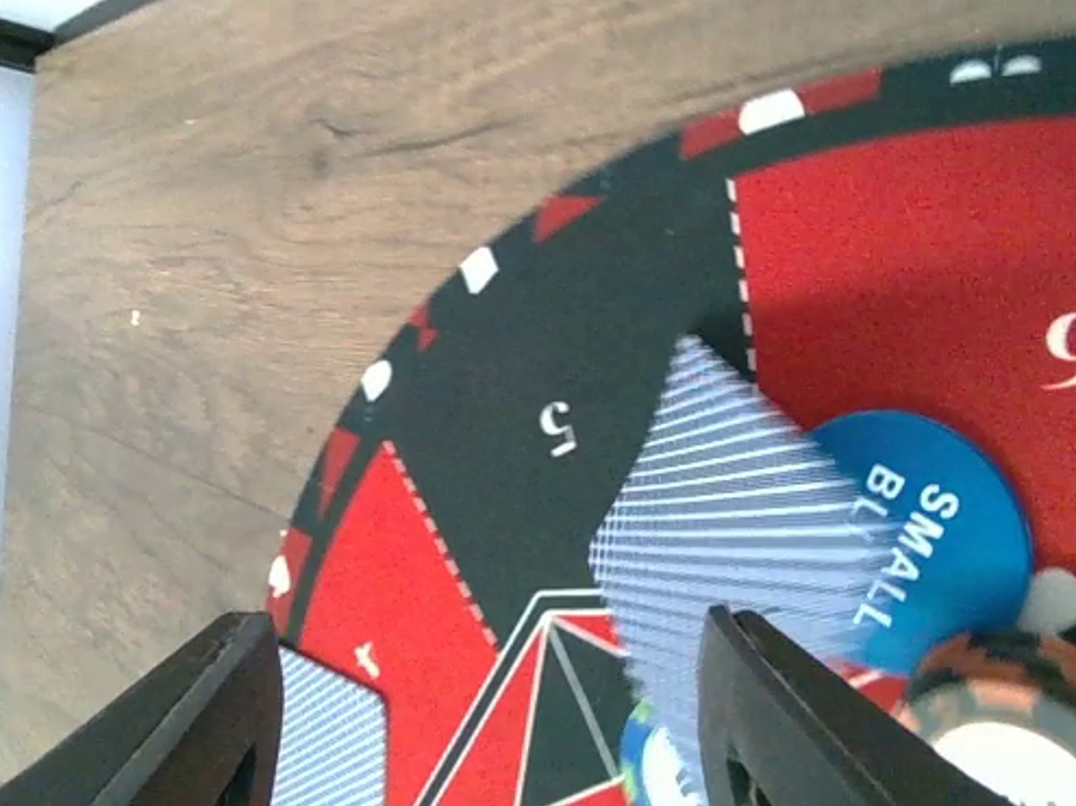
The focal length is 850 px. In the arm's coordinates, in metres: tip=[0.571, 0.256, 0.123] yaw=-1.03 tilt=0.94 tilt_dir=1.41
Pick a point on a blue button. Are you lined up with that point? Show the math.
Blue button: at (959, 572)
Going straight down, the gripper lands at: (854, 574)
Offset right in the picture ~ 0.019 m
Offset up in the picture ~ 0.002 m
Picture right, in the arm's axes = (cos(yaw), sin(yaw)) = (cos(-1.03), sin(-1.03)) = (0.515, -0.857)
Picture up, in the arm's axes = (-sin(yaw), cos(yaw)) = (0.857, 0.515)
Move = offset right * picture right + offset up * picture up = 0.019 * (0.515, -0.857) + 0.002 * (0.857, 0.515) = (0.011, -0.015) m
New position = tip + move = (0.571, 0.256) + (0.011, -0.015) = (0.582, 0.241) m
Distance to move = sqrt(0.011**2 + (-0.015)**2) = 0.019 m
Lined up (within 0.02 m)? 0.019 < 0.02, so yes
